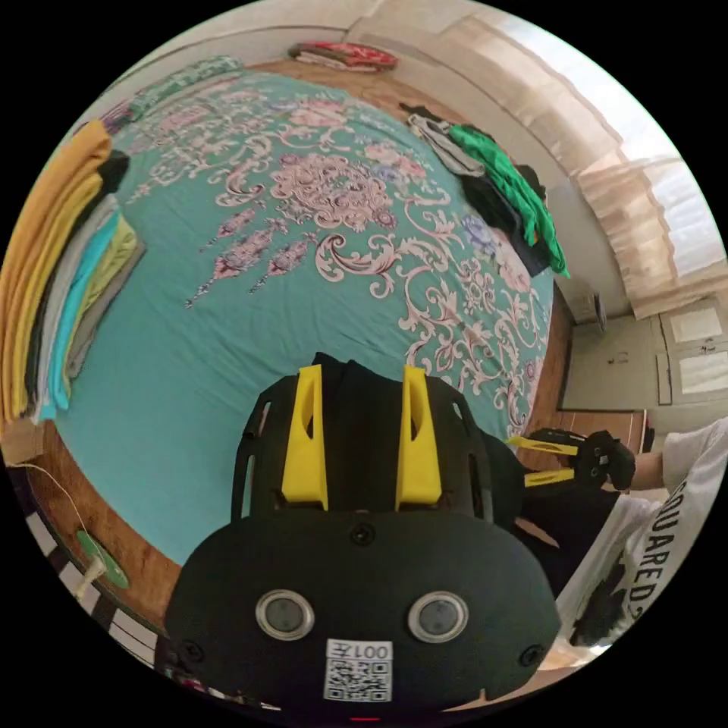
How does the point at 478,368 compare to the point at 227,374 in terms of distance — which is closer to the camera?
the point at 227,374

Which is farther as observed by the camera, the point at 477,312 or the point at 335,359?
the point at 477,312

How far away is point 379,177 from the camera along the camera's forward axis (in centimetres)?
29.8

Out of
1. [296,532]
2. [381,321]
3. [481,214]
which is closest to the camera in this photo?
[296,532]

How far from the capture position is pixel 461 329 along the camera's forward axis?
0.313 meters

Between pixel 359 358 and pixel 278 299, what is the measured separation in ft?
0.388

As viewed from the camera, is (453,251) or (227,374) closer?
(227,374)

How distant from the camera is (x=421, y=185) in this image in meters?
0.331

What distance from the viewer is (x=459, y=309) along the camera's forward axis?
0.316 meters

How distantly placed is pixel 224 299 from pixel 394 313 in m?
0.213

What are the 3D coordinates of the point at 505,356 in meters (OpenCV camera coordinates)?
(0.252, -0.024, 0.342)

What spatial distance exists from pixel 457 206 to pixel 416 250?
21.2 centimetres

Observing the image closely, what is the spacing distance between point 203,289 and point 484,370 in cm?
41.8

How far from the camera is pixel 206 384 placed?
0.193 meters

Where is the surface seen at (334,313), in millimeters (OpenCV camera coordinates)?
(-39, -67, 248)

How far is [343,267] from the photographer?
10.15 inches

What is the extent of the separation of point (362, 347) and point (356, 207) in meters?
0.223

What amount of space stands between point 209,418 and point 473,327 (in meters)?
0.390

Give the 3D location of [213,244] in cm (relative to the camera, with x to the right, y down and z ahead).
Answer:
(-19.8, -16.1, 20.3)

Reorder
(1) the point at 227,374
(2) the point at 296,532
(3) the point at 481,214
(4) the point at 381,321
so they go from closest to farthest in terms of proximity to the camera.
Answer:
1. (2) the point at 296,532
2. (1) the point at 227,374
3. (4) the point at 381,321
4. (3) the point at 481,214

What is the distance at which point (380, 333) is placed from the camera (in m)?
0.267

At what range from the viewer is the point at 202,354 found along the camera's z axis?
193 millimetres

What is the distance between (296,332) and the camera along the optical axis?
0.231 m
